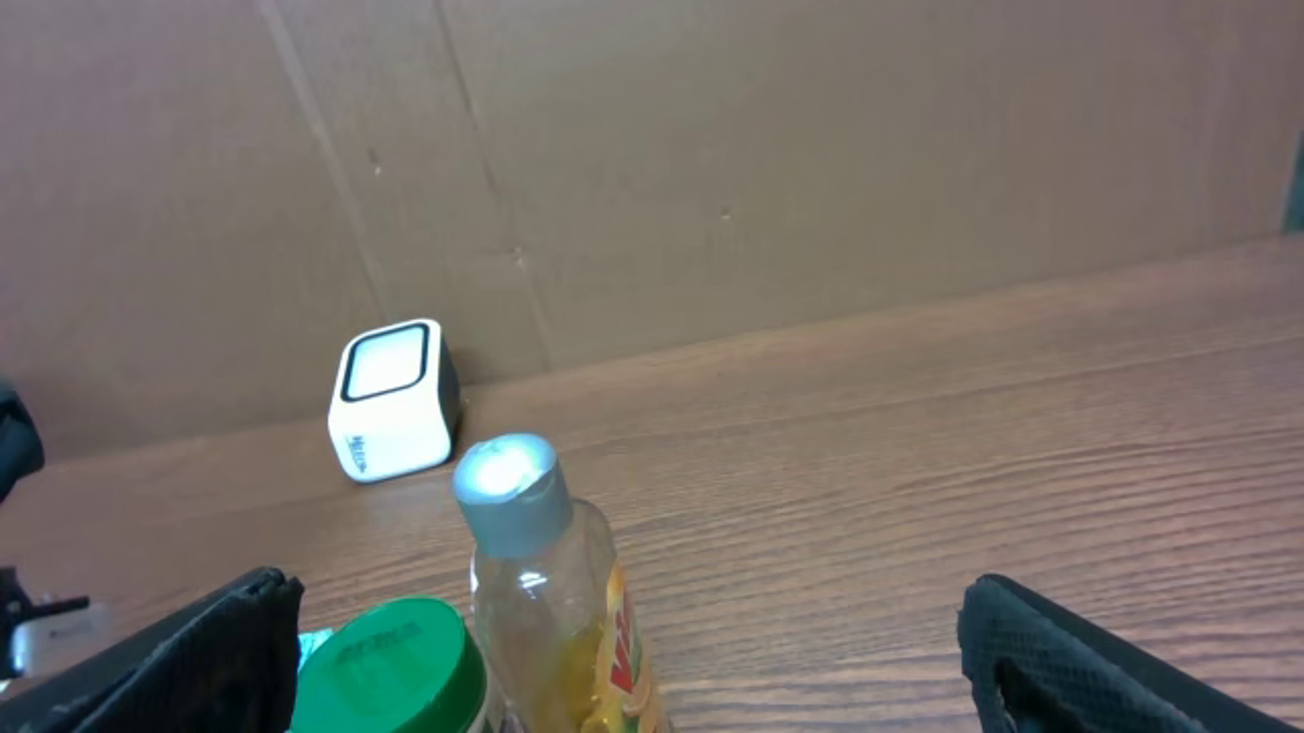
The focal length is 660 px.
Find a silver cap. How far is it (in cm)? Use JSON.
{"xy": [510, 485], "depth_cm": 18.3}
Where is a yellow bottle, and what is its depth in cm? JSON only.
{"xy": [551, 597], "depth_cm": 19.3}
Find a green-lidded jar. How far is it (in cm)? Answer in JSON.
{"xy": [392, 679], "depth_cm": 23.3}
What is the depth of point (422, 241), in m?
0.615
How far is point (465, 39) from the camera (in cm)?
53.7
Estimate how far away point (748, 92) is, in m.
0.539
